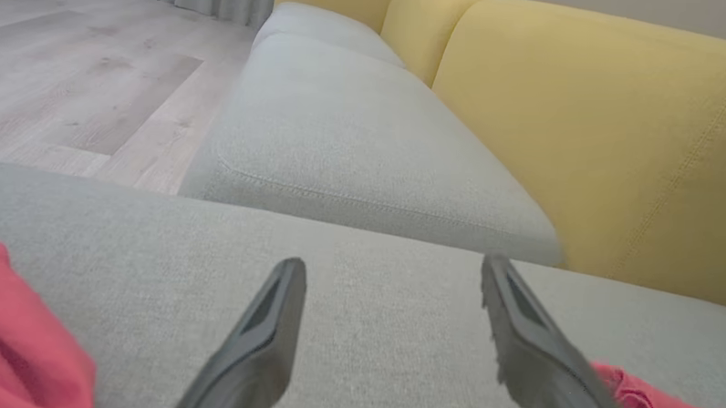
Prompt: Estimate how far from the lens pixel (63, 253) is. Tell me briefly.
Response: Maybe 0.284m.

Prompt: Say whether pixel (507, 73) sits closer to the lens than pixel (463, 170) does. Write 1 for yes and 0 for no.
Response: 0

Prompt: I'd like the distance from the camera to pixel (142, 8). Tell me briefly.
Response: It's roughly 2.914m from the lens.

